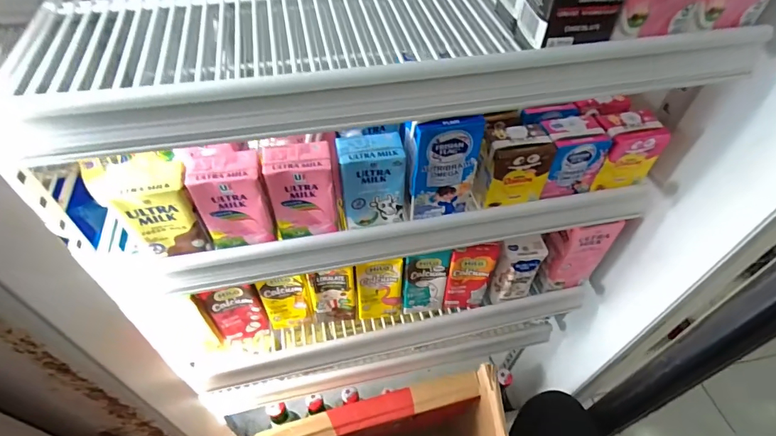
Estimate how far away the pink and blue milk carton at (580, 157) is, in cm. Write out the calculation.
Edge pixels: (576, 115), (576, 193)
Actual span ≈ 7.0 cm
Apparent span = 193 - 115 = 78 px
Focal length ≈ 420 px
Distance = focal length × actual span / apparent span = 420 × 7.0 / 78 = 37.7 cm
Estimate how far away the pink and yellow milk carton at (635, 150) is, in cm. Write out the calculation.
Edge pixels: (590, 189), (668, 130)
Actual span ≈ 9.0 cm
Apparent span = √((668 - 590)² + (189 - 130)²) = 98 px
Distance = focal length × actual span / apparent span = 420 × 9.0 / 98 = 38.6 cm
